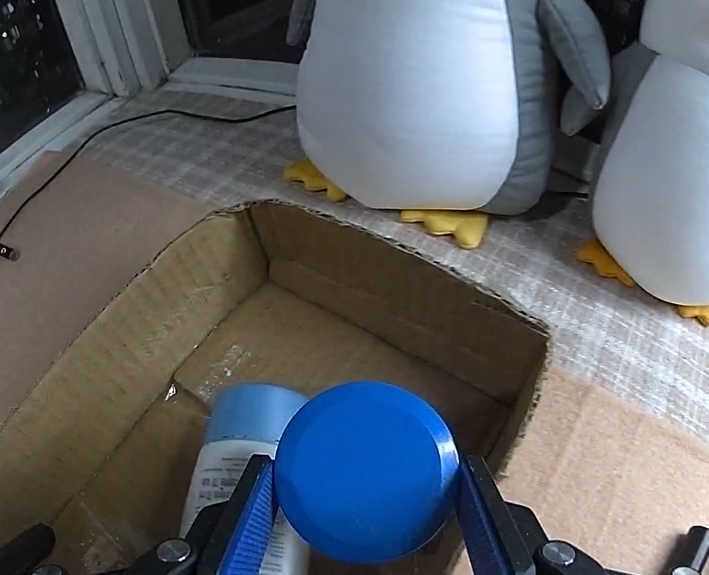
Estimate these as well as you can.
Operator: Can you tell how much farther the camera is from pixel <631, 308> than from pixel <349, 243>?
(A) 66mm (B) 37mm
Robot: (B) 37mm
Operator: What depth would a depth sensor at the camera report for the dark stick at <692, 546>?
(A) 134mm (B) 63mm
Robot: (A) 134mm
Operator: what is distance of pixel <264, 397> to the camera
(A) 172mm (B) 33mm (C) 100mm (D) 57mm
Robot: (A) 172mm
Operator: how far is it the dark stick at <692, 546> to pixel <56, 211>
(A) 326mm (B) 205mm (C) 129mm (D) 517mm
Robot: (D) 517mm
Operator: camera to pixel <97, 48> distance pls
(A) 245mm (B) 1479mm (C) 446mm (D) 812mm
Robot: (C) 446mm
